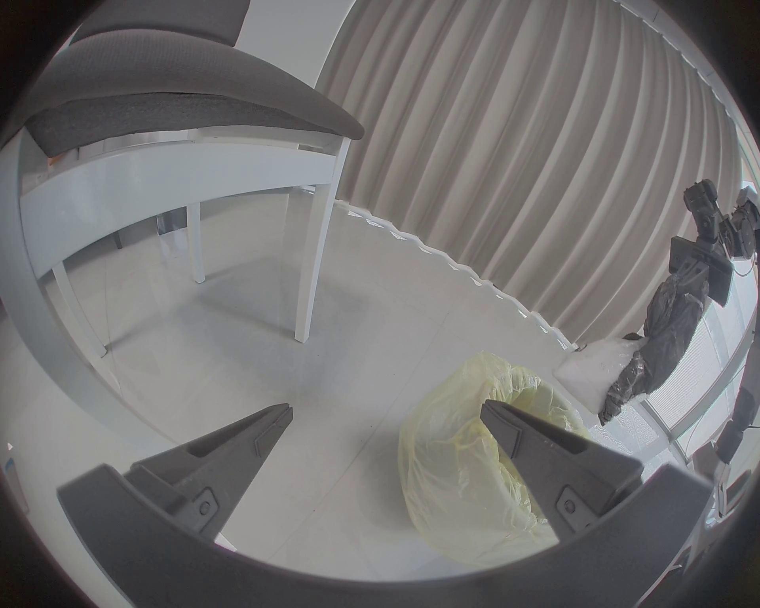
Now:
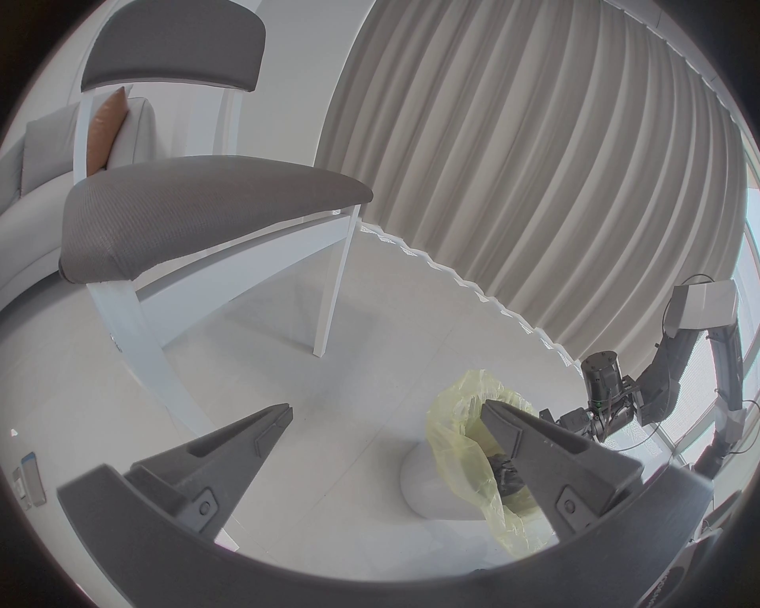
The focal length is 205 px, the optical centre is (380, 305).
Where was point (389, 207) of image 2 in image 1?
[377, 189]
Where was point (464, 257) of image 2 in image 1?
[456, 241]
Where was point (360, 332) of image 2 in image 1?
[349, 315]
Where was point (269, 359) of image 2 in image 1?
[244, 347]
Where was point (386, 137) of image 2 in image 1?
[374, 118]
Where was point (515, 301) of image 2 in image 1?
[510, 285]
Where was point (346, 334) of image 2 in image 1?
[333, 317]
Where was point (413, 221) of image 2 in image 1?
[402, 204]
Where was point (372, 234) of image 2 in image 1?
[359, 218]
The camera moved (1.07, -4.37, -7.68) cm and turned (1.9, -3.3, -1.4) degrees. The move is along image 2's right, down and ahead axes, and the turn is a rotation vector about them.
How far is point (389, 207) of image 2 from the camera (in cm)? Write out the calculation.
Match in image 1: (377, 189)
Lens distortion: too large to triangulate
Estimated depth ≈ 147.9 cm
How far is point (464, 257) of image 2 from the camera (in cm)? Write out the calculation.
Match in image 1: (456, 241)
Lens distortion: small
Without the rotation = (456, 241) rotated by (-1.9, 3.3, 1.4) degrees = (470, 249)
Disparity in y = 249 - 257 = -8 px, too small to triangulate
Estimated depth ≈ 133.2 cm
